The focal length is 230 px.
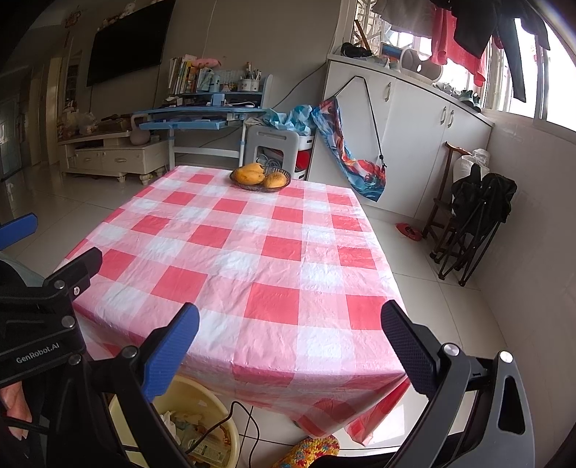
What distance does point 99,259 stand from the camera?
0.11 meters

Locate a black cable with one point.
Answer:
(250,417)

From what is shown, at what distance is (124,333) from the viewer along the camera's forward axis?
16.7 centimetres

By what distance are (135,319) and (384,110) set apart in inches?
55.79

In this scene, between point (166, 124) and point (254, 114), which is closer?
point (166, 124)

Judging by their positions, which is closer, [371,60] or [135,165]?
[371,60]

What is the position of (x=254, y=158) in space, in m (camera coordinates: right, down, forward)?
(-0.210, -0.484, 1.366)

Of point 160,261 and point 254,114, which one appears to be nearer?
point 160,261

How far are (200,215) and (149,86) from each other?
190.9cm

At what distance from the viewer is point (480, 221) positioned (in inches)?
31.11

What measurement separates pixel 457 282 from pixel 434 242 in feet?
1.30

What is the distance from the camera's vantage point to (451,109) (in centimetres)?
97.2

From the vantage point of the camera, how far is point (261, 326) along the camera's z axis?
0.21m

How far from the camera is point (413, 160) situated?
1.21 metres

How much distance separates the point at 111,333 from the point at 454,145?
5.630 ft

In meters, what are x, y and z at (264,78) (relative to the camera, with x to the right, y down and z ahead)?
(-0.166, -1.078, 1.279)

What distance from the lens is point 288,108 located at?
4.540 feet

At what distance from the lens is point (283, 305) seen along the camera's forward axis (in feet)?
0.78
